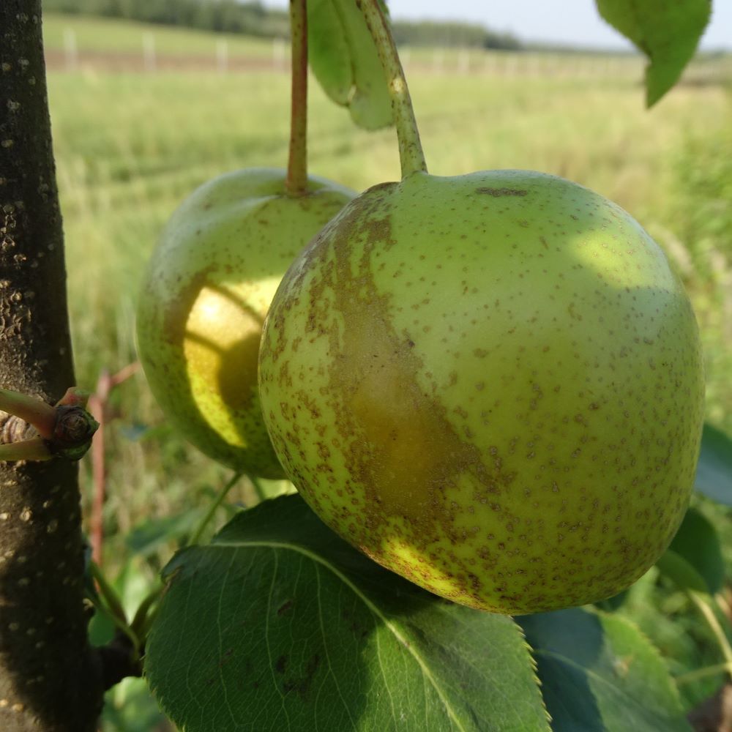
| the green pear at (490, 386) real width | 69 millimeters |
| greater camera distance (the green pear at (490, 386), the pear leaf at (700, 549)) | The pear leaf |
